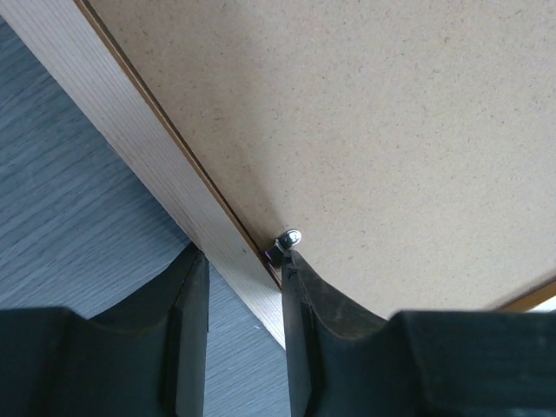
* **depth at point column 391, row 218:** 15.3 centimeters
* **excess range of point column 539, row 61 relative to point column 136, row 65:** 3.8 centimeters
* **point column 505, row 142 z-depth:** 15.1 centimeters
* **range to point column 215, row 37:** 9.9 centimeters
